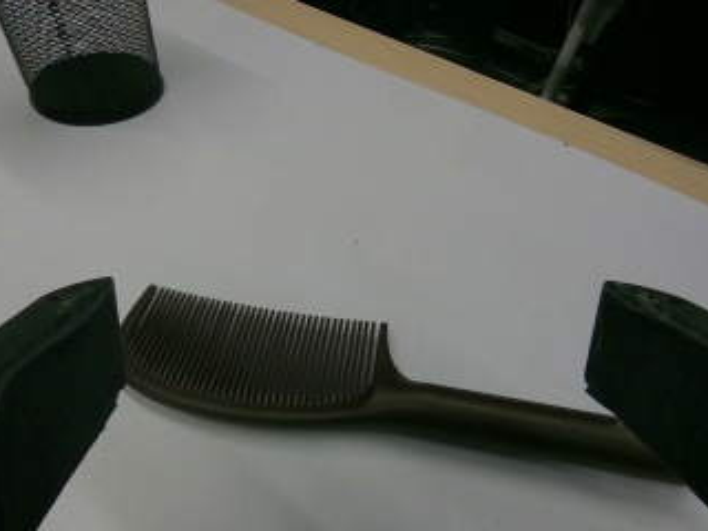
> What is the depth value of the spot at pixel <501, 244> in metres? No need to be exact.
0.25m
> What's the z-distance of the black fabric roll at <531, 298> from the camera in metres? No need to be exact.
No black fabric roll in view
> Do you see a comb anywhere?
Yes
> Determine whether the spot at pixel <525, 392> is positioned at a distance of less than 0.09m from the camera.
No
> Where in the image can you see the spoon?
Can't see any spoon
